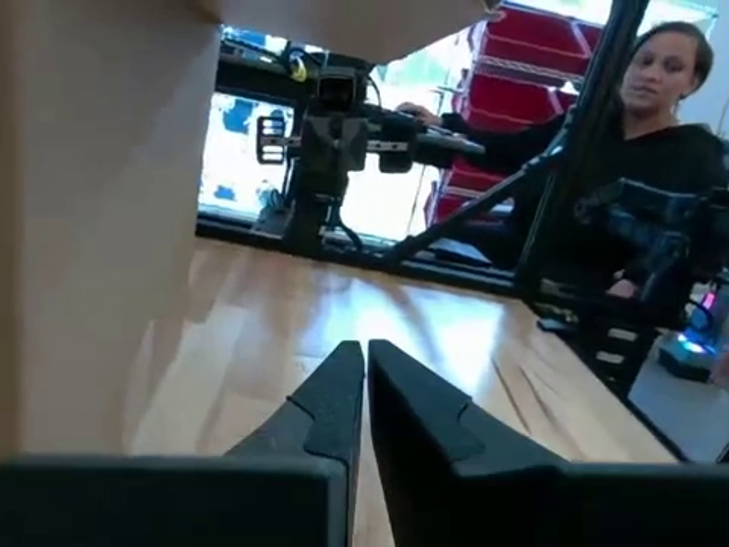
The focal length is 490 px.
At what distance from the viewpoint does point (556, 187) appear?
739 millimetres

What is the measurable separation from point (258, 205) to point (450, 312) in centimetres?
31.6

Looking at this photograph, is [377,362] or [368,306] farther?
[368,306]

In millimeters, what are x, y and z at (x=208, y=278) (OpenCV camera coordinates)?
(-179, 6, 550)

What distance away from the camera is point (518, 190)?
75.4cm

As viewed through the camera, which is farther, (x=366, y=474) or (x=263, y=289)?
(x=263, y=289)

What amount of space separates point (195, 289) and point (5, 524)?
0.50 metres

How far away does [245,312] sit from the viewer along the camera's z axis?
48.9 centimetres

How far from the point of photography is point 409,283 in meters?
0.71

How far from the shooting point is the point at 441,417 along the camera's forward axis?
0.07 meters

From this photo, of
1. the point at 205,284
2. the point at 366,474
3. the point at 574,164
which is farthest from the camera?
the point at 574,164

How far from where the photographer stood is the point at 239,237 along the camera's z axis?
694 mm

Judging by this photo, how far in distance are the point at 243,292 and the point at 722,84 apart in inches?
105.89

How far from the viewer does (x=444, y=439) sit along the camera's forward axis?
6.4cm

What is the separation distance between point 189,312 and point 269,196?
0.965 ft

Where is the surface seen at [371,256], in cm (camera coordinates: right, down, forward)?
(0.8, -2.6, 73.1)

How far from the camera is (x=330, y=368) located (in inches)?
3.41

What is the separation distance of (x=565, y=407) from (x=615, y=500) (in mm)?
473

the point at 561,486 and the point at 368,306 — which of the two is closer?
the point at 561,486

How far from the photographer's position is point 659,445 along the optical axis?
1.455 feet

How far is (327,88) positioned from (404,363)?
0.52 m

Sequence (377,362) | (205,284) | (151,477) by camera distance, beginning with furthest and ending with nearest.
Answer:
(205,284), (377,362), (151,477)

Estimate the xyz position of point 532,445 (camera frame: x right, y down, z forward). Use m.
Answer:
(0.021, 0.022, 0.064)
